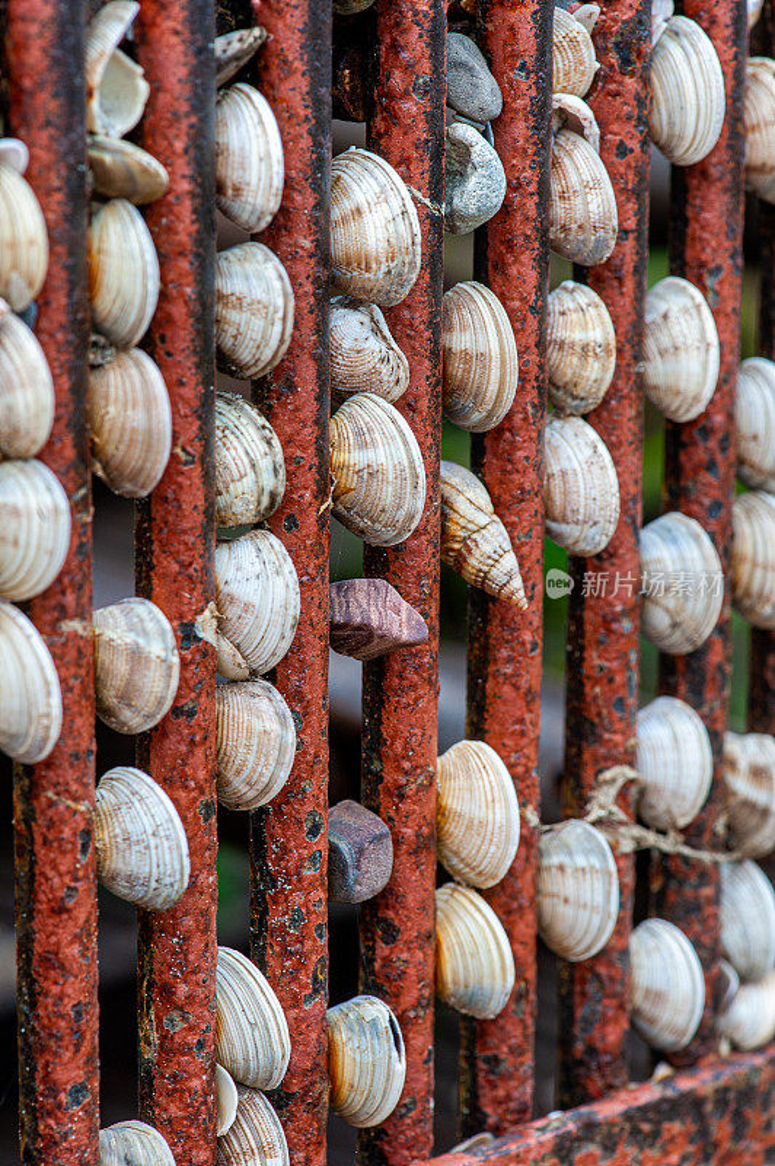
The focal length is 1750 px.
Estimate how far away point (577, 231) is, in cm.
47.9
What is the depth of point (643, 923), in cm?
54.8
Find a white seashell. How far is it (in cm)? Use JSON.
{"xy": [140, 840], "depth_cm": 40.9}
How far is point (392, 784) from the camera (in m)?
0.466
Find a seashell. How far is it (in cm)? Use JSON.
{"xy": [372, 229], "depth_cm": 43.0}
